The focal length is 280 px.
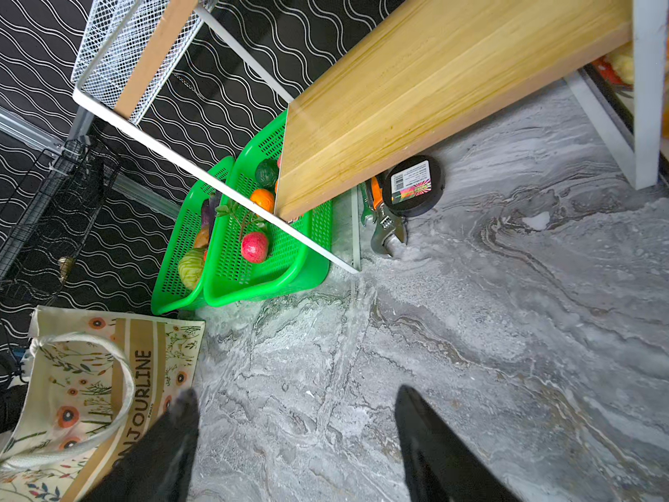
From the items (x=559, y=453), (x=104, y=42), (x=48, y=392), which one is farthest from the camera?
(x=48, y=392)

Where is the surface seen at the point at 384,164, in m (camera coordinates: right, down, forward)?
(0.040, -0.069, 0.243)

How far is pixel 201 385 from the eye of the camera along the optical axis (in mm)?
555

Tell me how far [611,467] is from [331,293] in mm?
300

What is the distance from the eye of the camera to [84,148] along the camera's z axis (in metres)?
0.603

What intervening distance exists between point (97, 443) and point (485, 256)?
0.597 meters

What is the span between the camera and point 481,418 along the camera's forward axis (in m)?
0.277

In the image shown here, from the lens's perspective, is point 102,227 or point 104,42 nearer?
point 104,42

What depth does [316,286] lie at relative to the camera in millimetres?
454

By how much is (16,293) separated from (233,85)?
0.636m

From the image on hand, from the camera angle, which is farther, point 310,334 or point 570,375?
point 310,334

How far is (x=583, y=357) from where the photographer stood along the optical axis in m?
0.255

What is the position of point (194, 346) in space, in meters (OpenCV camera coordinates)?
(-0.323, 0.205, 0.612)

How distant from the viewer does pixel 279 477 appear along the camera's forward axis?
1.219 feet

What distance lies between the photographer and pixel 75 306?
61.4 cm

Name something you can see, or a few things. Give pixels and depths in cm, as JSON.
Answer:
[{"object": "canvas tote", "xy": [84, 391], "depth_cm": 41.5}]

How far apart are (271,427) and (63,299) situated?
1.980ft

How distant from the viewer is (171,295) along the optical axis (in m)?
0.676
